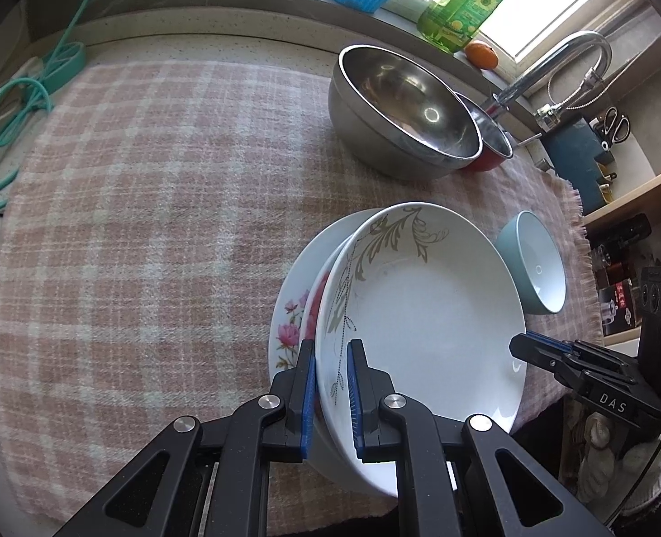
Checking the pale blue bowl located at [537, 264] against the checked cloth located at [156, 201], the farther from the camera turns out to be the pale blue bowl.
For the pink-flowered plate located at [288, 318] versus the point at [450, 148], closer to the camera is the pink-flowered plate located at [288, 318].
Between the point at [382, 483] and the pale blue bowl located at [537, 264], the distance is 282 mm.
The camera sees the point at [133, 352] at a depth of 128 mm.
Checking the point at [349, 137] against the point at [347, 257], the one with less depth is the point at [347, 257].
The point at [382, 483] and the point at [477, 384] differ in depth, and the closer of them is the point at [382, 483].
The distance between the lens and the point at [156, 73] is 189 mm.
